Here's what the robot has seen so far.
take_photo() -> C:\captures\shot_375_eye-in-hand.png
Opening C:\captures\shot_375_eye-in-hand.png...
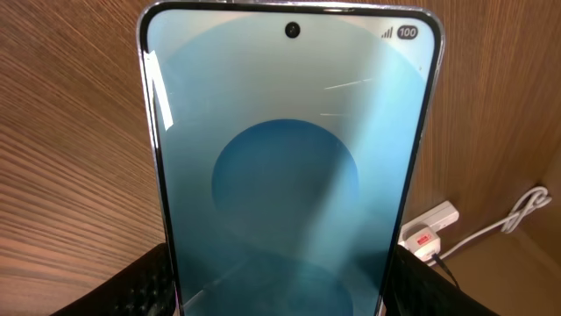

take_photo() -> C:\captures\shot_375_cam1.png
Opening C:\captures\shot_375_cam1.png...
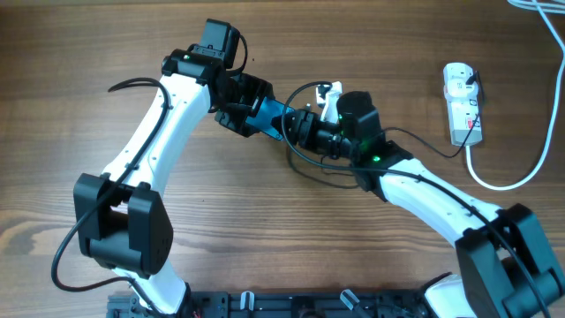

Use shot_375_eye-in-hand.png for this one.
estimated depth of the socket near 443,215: 477 millimetres
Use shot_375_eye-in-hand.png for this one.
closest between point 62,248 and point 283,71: Point 283,71
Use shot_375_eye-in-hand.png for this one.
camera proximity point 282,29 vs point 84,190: Point 282,29
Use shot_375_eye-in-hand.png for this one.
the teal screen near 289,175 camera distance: 77 millimetres
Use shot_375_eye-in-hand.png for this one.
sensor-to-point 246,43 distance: 66 millimetres
